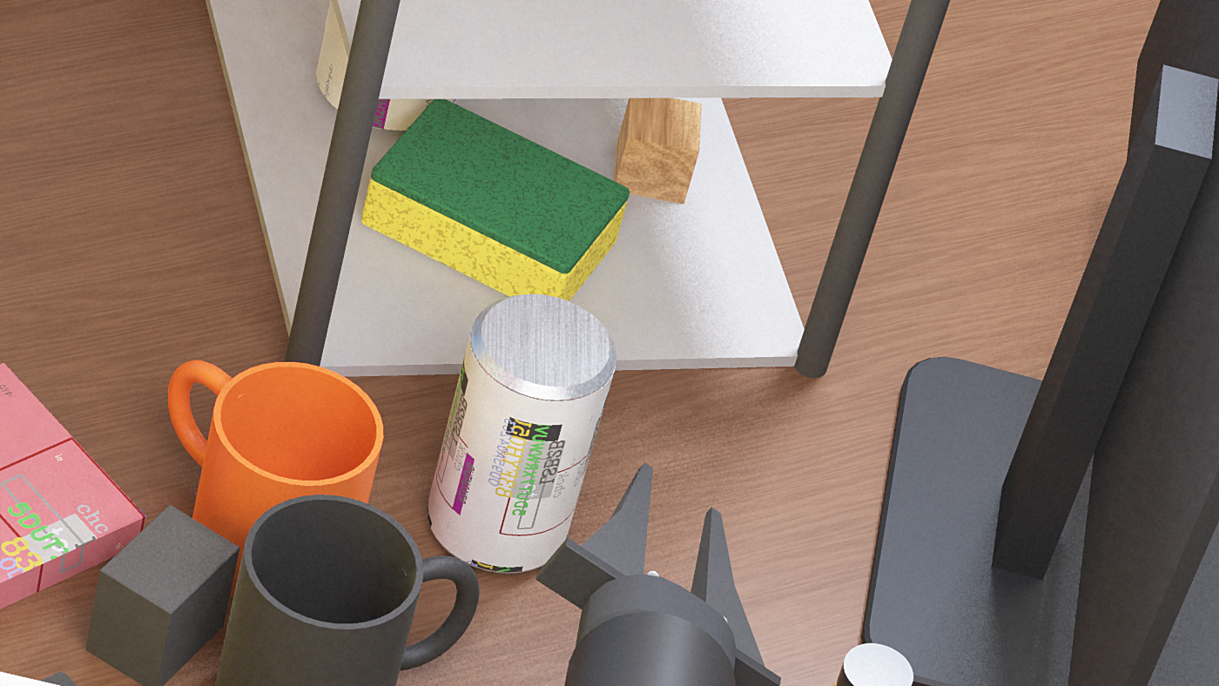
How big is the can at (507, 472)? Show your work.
Actual size: about 13.3 cm
Opposite edges: (480, 569), (557, 297)
Size in the image = sqrt((557 - 480)^2 + (569 - 297)^2) = 283 px
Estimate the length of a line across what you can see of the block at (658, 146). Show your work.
Actual size: about 4.1 cm
Opposite edges: (617, 139), (697, 154)
Size in the image = sqrt((697 - 617)^2 + (154 - 139)^2) = 81 px
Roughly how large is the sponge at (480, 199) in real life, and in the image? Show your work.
Actual size: about 11.7 cm
Opposite edges: (386, 153), (602, 258)
Size in the image = sqrt((602 - 386)^2 + (258 - 153)^2) = 240 px
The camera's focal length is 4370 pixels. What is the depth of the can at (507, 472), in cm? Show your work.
Distance from the camera = focal length * actual size / size in the image = 4370 * 13.3 / 283 = 205.4 cm
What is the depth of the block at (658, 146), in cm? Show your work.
Distance from the camera = focal length * actual size / size in the image = 4370 * 4.1 / 81 = 221.2 cm
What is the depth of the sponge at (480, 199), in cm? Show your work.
Distance from the camera = focal length * actual size / size in the image = 4370 * 11.7 / 240 = 213.0 cm
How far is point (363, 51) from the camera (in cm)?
191.1
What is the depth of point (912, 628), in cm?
201.1
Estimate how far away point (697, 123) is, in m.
2.184
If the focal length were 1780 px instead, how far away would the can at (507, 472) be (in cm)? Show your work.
Distance from the camera = focal length * actual size / size in the image = 1780 * 13.3 / 283 = 83.7 cm
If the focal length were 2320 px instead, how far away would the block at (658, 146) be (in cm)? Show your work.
Distance from the camera = focal length * actual size / size in the image = 2320 * 4.1 / 81 = 117.4 cm
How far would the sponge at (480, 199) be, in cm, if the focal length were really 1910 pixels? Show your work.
Distance from the camera = focal length * actual size / size in the image = 1910 * 11.7 / 240 = 93.1 cm
